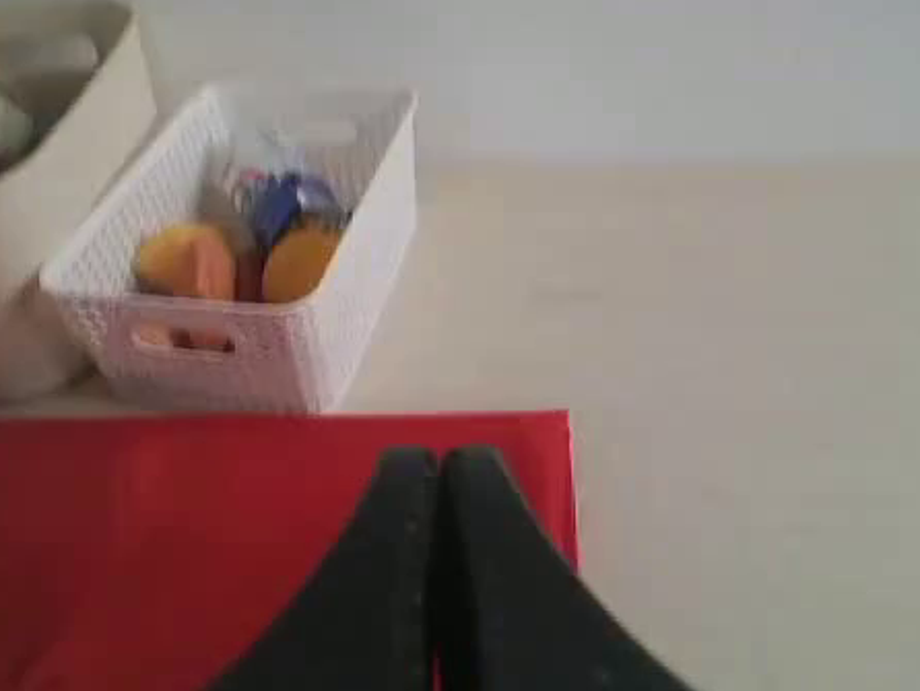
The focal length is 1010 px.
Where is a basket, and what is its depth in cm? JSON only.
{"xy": [293, 355], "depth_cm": 48.4}
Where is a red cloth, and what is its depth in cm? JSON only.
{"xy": [9, 593], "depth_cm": 44.5}
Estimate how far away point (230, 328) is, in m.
0.478
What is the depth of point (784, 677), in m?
0.391
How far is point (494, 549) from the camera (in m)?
0.091
